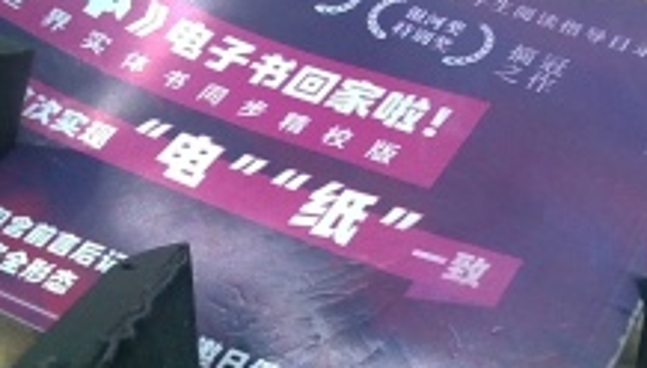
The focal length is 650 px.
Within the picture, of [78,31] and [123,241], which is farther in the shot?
[78,31]

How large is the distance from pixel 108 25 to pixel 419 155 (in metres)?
0.079

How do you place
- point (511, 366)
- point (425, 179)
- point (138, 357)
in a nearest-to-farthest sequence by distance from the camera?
point (138, 357) → point (511, 366) → point (425, 179)

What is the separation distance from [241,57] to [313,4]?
0.84 inches

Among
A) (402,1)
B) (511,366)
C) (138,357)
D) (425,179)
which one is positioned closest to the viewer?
(138,357)

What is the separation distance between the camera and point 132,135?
0.134 m

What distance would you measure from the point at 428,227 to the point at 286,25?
6.1 cm

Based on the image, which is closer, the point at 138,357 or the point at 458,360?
the point at 138,357

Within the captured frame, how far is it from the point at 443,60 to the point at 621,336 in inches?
2.63

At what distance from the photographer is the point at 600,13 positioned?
0.447 ft

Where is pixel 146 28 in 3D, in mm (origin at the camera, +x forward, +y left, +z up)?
(150, 39, 34)

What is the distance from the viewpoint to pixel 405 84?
132 mm

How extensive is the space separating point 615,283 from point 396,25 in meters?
0.073

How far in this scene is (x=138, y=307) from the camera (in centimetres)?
7.3

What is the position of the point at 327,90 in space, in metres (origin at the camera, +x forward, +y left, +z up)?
(0.134, -0.001, 0.019)

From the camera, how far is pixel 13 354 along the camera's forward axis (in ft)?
0.356

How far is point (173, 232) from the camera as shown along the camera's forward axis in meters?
0.119

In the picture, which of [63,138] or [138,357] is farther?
[63,138]

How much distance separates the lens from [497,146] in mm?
119

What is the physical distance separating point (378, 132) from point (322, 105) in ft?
0.045

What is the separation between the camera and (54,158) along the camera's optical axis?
0.438 feet

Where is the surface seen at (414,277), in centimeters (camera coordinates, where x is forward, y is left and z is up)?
(10.6, -1.5, -1.6)

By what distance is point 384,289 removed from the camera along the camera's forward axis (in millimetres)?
105
